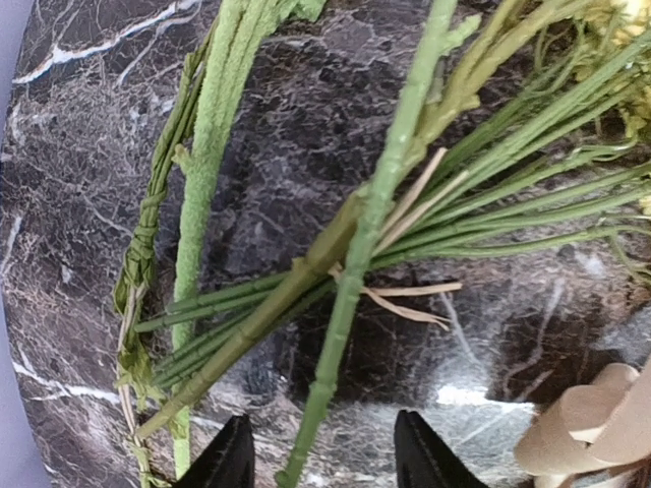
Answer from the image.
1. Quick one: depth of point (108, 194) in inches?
4.6 inches, roughly.
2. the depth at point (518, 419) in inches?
It's roughly 4.1 inches from the lens.
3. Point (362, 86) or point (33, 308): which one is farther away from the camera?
Point (33, 308), by depth.
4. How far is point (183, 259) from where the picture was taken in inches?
Roughly 4.0 inches from the viewpoint.
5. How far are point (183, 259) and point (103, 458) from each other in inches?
Roughly 5.5 inches.
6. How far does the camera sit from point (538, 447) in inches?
3.2 inches, roughly.
